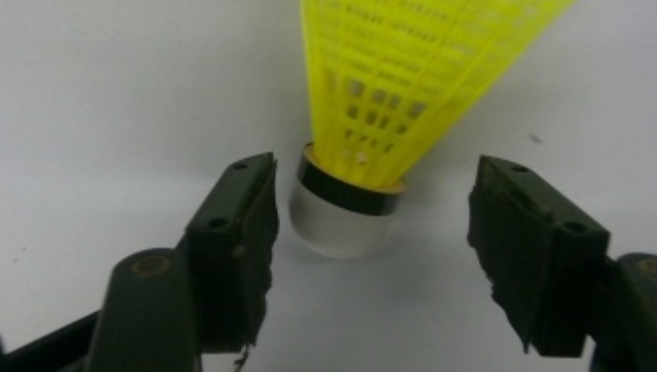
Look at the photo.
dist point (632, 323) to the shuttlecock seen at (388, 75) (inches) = 2.1
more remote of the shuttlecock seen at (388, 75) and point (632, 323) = shuttlecock seen at (388, 75)
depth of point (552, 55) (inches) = 4.6
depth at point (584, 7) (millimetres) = 115
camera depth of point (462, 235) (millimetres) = 122
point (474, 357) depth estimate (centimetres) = 12.8
